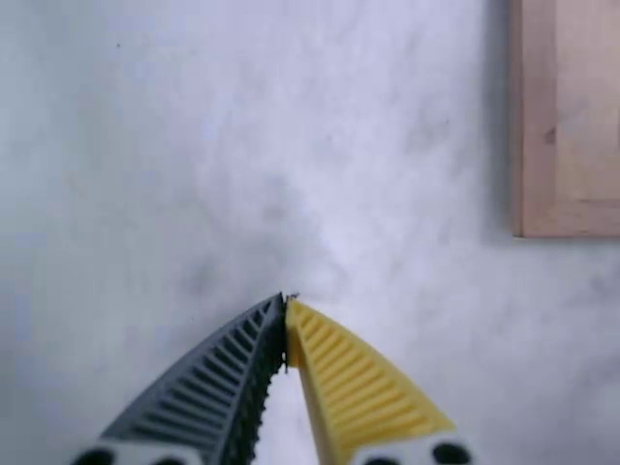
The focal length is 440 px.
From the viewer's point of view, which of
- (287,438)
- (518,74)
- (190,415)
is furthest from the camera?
(287,438)

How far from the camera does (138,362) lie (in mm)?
140

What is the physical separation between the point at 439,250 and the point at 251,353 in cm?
6.2

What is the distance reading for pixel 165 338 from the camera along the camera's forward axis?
0.138 metres

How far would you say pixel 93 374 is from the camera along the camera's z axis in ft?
0.465

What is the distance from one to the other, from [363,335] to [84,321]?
8.7cm

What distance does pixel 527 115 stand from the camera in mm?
121

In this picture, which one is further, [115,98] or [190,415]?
[115,98]

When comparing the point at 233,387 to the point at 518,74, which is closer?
the point at 233,387

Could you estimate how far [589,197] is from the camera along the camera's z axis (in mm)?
123

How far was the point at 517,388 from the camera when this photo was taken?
131 millimetres

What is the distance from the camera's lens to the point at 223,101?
128 mm

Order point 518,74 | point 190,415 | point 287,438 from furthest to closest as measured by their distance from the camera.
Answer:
point 287,438
point 518,74
point 190,415

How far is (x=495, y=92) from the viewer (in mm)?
121

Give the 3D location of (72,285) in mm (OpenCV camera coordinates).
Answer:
(-71, 18, 139)

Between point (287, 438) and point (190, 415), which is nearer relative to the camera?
point (190, 415)

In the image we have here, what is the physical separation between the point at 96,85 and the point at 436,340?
126 mm

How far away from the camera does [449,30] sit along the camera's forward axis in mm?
120

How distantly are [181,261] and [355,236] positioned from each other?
0.053m

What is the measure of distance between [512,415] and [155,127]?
0.449 feet

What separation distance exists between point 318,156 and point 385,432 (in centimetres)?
7.5

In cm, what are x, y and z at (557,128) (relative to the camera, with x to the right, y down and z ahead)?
(7.0, -2.7, 12.0)

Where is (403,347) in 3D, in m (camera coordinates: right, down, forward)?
(0.031, 0.036, 0.133)
